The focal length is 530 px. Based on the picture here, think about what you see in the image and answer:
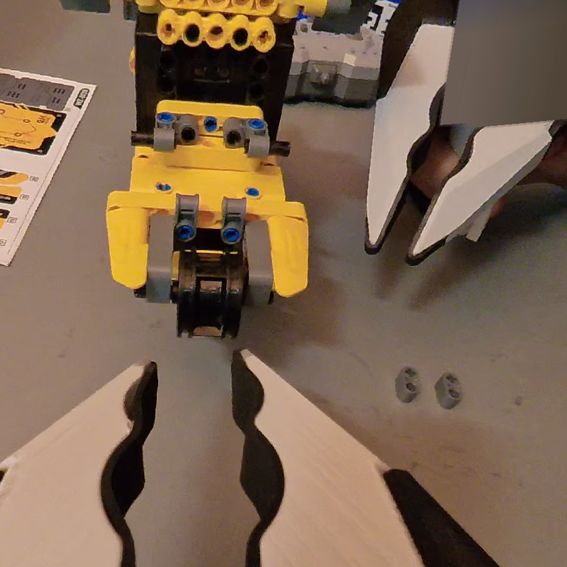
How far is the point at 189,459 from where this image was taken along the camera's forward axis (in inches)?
7.82

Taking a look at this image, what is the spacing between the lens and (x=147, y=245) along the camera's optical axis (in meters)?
0.179

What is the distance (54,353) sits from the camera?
22.1cm

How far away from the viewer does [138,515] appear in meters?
0.176

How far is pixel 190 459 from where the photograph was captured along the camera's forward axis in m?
0.199

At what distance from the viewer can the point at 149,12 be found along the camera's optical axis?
0.208 m

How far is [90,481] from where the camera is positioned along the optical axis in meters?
0.082

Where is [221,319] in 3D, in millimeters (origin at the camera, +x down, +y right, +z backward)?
(14, -21, -175)

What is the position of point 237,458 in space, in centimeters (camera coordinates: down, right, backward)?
(7.2, -1.9, -20.5)

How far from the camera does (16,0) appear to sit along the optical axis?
47.5cm

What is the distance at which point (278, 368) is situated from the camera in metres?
0.247
